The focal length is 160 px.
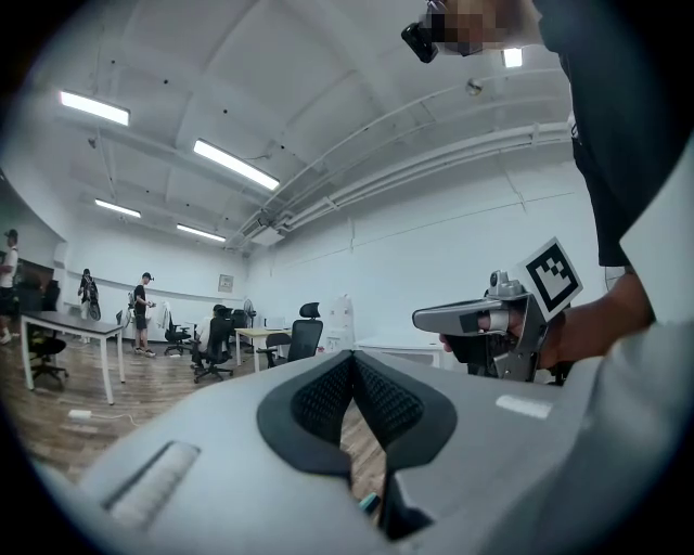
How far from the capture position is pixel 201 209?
2.964m

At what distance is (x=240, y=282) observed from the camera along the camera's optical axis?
4794mm

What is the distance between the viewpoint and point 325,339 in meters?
2.460

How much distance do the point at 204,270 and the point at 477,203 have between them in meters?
6.312

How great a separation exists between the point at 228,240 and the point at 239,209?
3.585 feet

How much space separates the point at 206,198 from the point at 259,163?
1.621m

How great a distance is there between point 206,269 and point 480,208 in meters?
6.304

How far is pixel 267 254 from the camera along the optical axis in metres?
4.283

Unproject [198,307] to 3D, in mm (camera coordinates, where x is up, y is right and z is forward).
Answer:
(-905, -4265, 3676)

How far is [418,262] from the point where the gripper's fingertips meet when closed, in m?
2.086

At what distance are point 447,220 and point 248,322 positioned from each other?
16.110 ft

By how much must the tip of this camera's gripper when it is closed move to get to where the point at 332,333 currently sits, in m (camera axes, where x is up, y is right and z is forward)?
(-0.758, -0.236, 2.112)

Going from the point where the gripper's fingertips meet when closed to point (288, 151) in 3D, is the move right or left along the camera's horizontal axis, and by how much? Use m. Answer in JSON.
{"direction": "left", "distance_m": 0.974}

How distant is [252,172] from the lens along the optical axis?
1.678 m

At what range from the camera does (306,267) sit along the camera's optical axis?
3192 mm

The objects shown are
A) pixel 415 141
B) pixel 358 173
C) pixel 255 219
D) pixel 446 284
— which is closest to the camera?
pixel 446 284

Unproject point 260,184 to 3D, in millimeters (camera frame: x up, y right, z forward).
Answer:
(1699, -1637, 2616)

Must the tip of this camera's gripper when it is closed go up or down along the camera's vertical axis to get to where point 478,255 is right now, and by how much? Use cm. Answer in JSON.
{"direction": "up", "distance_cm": 28.7}

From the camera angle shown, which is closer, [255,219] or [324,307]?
[324,307]

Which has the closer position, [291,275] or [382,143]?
[382,143]

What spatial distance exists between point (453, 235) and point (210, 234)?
474.8cm

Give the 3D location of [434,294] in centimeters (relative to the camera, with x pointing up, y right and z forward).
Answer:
(-22.3, 102.3, 182.3)

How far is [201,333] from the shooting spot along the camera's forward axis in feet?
5.813

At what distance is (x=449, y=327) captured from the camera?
158mm

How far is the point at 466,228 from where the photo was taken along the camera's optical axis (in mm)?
1684

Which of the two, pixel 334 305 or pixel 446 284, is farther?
pixel 334 305

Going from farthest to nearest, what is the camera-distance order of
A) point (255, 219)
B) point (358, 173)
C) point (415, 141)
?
point (255, 219) > point (358, 173) > point (415, 141)
